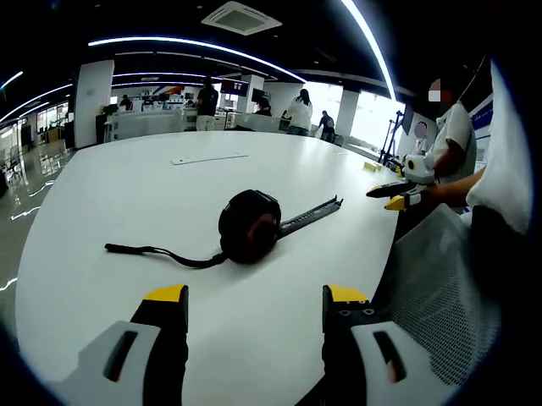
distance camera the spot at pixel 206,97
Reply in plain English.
The distance from the camera to the spot at pixel 206,97 comes out to 2444 millimetres.
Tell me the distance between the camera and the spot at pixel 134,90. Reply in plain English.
The spot at pixel 134,90 has a depth from the camera of 4286 millimetres.
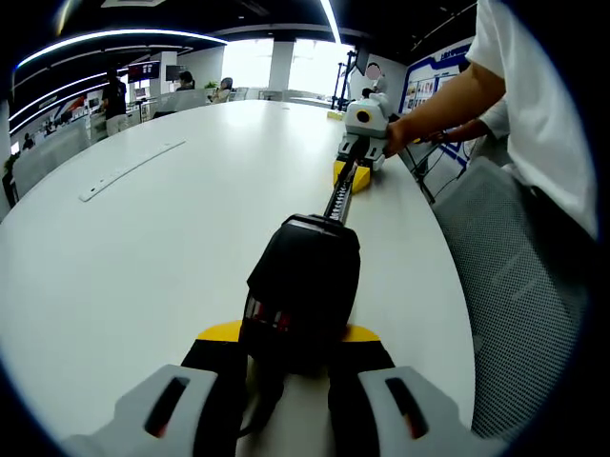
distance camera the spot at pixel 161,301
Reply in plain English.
The distance from the camera to the spot at pixel 161,301 comes out to 126 millimetres.
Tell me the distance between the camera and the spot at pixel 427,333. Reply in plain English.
The spot at pixel 427,333 has a depth from the camera of 135 millimetres.
